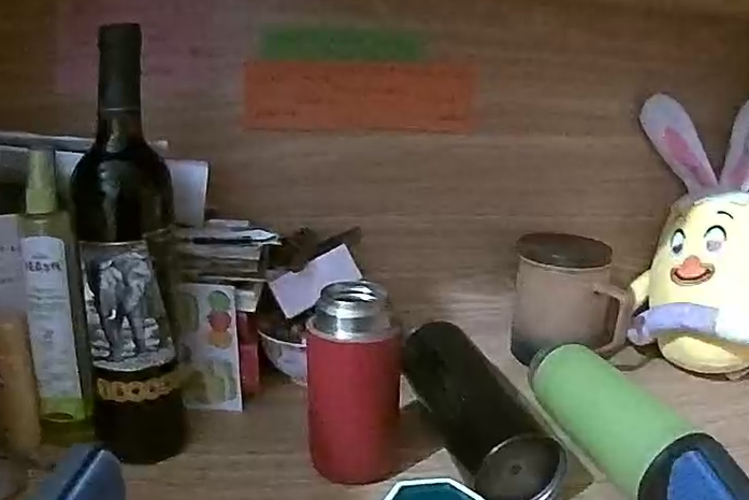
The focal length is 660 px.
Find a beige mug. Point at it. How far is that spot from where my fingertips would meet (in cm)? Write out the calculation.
Where the fingertips would meet: at (396, 436), depth ≈ 13.1 cm
Beige mug: at (561, 298), depth ≈ 57.5 cm
Forward = object depth - fingertip depth = 57.5 - 13.1 = 44.4 cm
Right of the fingertips ≈ 14.6 cm
Down from the fingertips ≈ -0.4 cm
Total distance = sqrt(forward^2 + right^2 + down^2) = sqrt(44.4^2 + 14.6^2 + (-0.4)^2) = 46.7 cm
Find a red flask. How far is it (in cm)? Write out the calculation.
Position in the image: (354, 390)
Opposite edges: (305, 382), (400, 382)
Apparent span = 400 - 305 = 95 px
Physical span ≈ 6.0 cm
Depth = focal length * physical span / apparent span = 660 * 6.0 / 95 = 41.7 cm
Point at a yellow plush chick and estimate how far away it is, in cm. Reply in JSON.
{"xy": [722, 276], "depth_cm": 54.6}
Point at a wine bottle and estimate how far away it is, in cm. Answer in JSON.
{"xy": [126, 266], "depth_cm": 38.7}
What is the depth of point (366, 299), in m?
0.407
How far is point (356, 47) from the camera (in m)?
0.571
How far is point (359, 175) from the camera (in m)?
0.604
